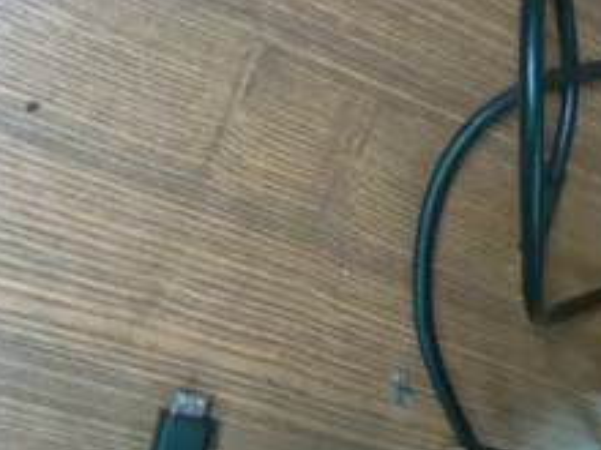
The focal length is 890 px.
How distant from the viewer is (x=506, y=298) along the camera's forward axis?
0.289m

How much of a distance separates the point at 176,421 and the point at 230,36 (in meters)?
0.111

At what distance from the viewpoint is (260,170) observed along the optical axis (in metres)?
0.270

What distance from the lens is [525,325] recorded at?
29.2 centimetres

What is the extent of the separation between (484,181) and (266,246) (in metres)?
0.072

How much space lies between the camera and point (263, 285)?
0.274 metres

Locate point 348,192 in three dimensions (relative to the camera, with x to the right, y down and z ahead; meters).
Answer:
(0.015, -0.010, 0.275)

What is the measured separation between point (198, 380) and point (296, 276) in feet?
0.138

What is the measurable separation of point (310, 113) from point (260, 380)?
0.268ft

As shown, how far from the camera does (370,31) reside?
0.889 feet

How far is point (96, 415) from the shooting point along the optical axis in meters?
0.269

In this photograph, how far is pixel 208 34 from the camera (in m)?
0.263

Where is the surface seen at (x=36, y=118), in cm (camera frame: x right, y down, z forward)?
(-6.6, -2.7, 25.8)

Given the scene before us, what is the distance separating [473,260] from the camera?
0.936 ft

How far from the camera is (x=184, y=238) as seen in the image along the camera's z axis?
0.879 ft

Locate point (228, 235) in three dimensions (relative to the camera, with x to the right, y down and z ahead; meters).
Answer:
(-0.020, 0.004, 0.270)

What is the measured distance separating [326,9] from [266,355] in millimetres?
104

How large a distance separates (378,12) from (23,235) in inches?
4.60
